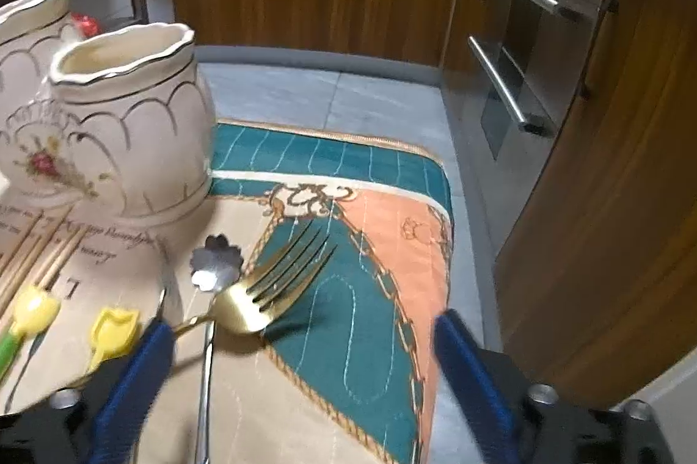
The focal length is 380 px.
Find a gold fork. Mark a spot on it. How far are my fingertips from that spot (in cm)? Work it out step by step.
Where the fingertips would meet: pixel (308, 323), depth ≈ 12.9 cm
Gold fork: pixel (262, 297), depth ≈ 15.9 cm
Ahead = object depth - fingertip depth = 15.9 - 12.9 = 3.0 cm
Right of the fingertips ≈ -2.0 cm
Down from the fingertips ≈ -0.3 cm
Total distance = √(ahead² + right² + down²) = √(3.0² + (-2.0)² + (-0.3)²) = 3.6 cm
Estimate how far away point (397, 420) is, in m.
0.133
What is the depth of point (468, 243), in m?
0.884
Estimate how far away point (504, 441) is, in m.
0.058
